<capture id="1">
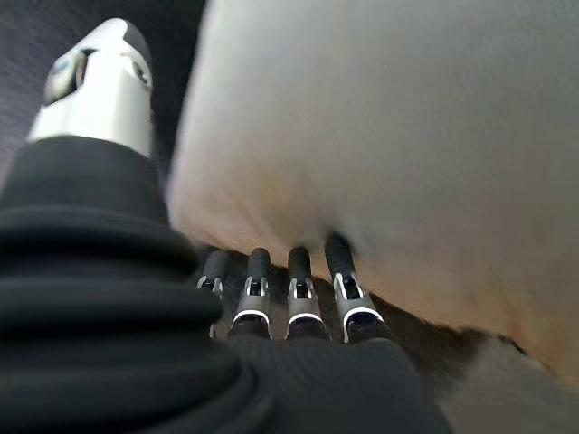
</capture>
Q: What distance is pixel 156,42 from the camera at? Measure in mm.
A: It's 489 mm away.
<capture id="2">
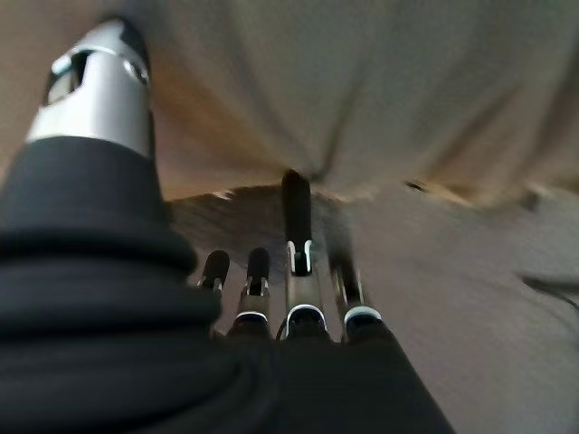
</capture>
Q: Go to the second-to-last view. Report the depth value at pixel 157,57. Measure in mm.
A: Its depth is about 496 mm.
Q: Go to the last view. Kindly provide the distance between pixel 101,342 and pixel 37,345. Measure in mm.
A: Looks like 8 mm.
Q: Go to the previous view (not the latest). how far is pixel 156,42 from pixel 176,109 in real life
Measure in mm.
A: 110 mm
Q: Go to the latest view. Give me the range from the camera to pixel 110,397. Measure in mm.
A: That's 42 mm.
